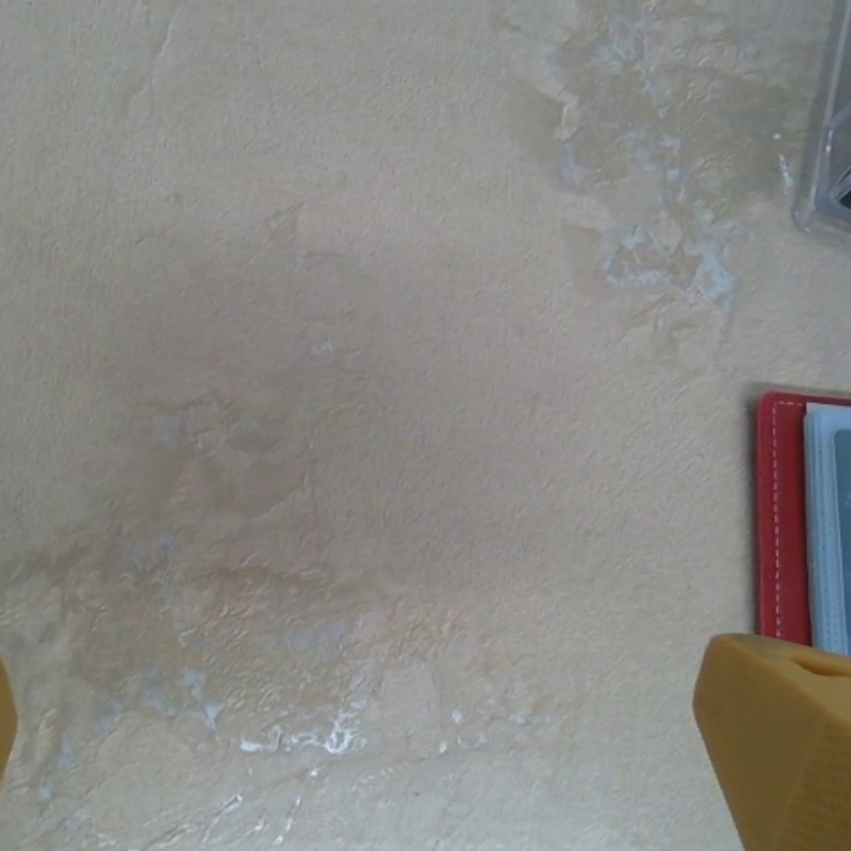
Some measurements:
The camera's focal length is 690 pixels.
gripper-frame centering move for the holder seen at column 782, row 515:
Right 11.7 cm / down 3.1 cm.
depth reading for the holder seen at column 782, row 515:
18.4 cm.
